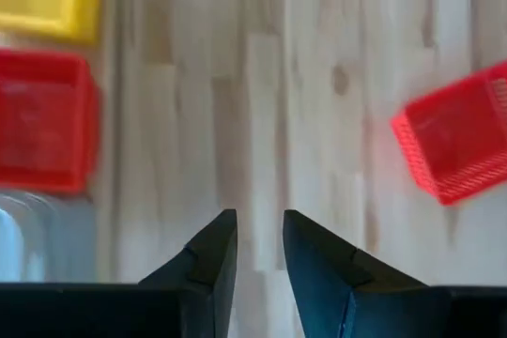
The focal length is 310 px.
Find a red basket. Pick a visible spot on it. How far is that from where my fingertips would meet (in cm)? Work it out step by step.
Where the fingertips would meet: at (266, 224), depth ≈ 11.0 cm
Red basket: at (17, 101), depth ≈ 33.8 cm
Ahead = object depth − fingertip depth = 33.8 − 11.0 = 22.8 cm
Right of the fingertips ≈ -25.8 cm
Down from the fingertips ≈ -9.7 cm
Total distance = √(ahead² + right² + down²) = √(22.8² + (-25.8)² + (-9.7)²) = 35.8 cm
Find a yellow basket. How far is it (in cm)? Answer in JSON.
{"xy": [73, 24], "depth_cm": 31.3}
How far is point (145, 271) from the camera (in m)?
0.36
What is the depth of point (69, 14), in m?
0.31
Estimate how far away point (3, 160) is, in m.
0.34
